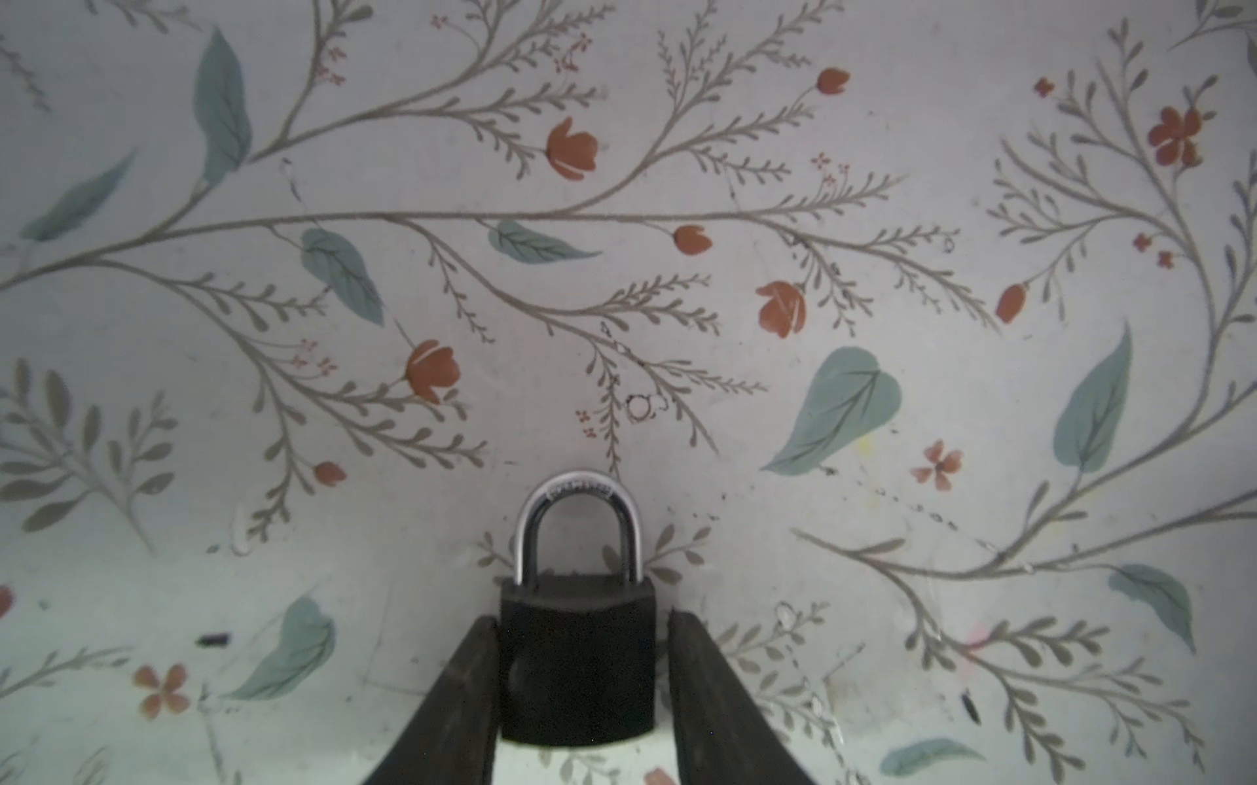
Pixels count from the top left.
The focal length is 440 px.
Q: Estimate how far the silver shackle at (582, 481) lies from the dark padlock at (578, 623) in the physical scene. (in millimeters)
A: 26 mm.
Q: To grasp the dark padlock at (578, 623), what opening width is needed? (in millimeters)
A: 31 mm.
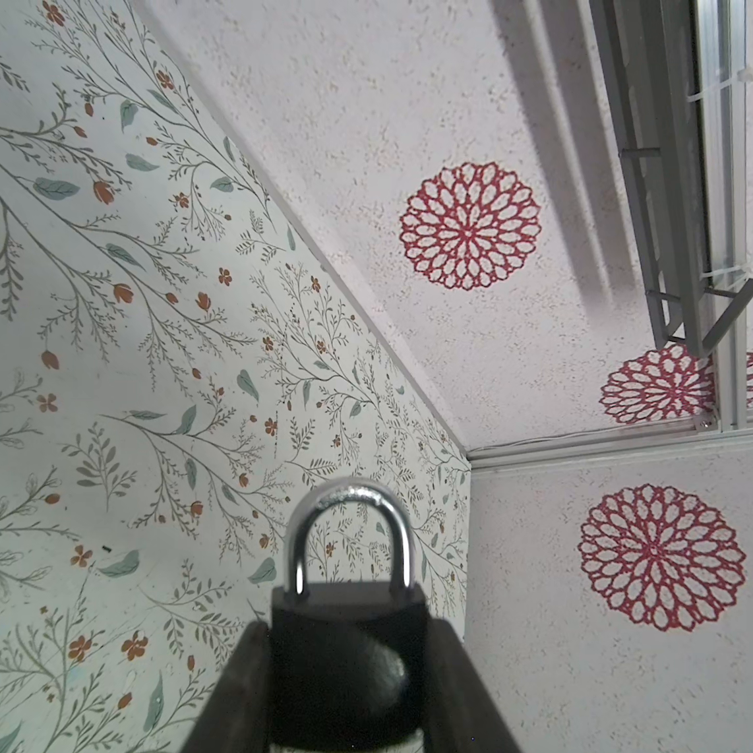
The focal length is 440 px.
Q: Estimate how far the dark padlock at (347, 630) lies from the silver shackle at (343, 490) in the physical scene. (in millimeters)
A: 25 mm.
